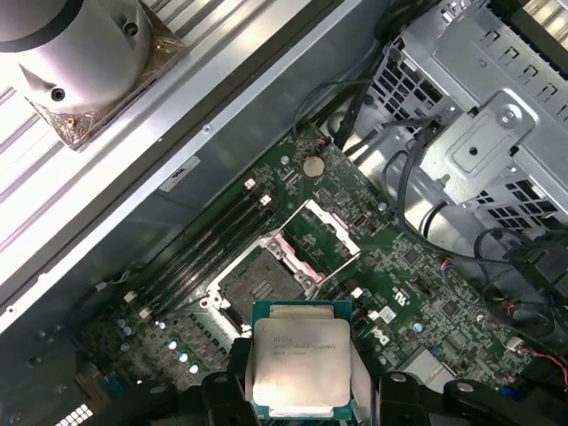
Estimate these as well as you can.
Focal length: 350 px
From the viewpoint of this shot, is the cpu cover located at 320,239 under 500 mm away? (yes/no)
yes
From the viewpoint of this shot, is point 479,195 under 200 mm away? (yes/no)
no
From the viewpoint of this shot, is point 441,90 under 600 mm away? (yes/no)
yes
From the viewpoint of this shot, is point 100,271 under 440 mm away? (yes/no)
yes
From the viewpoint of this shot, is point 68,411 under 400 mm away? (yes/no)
yes
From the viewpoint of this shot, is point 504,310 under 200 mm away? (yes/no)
no
